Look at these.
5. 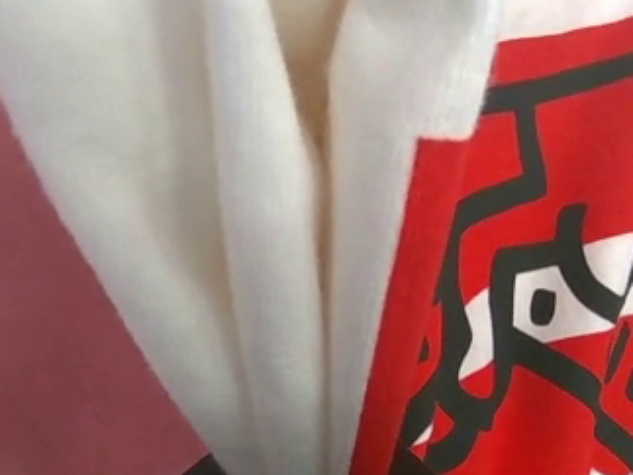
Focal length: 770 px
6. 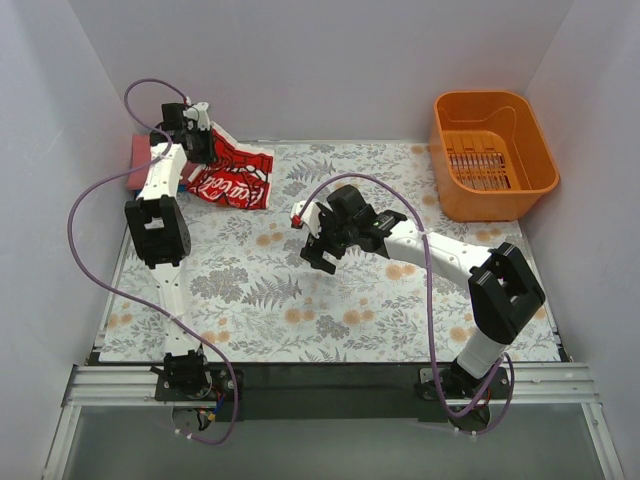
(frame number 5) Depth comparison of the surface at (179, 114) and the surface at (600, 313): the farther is the surface at (600, 313).
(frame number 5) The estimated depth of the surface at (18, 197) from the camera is 189 mm.
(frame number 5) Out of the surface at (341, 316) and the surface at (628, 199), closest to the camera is the surface at (341, 316).
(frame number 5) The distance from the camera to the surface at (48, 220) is 190 mm.
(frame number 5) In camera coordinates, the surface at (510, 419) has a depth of 195 mm.
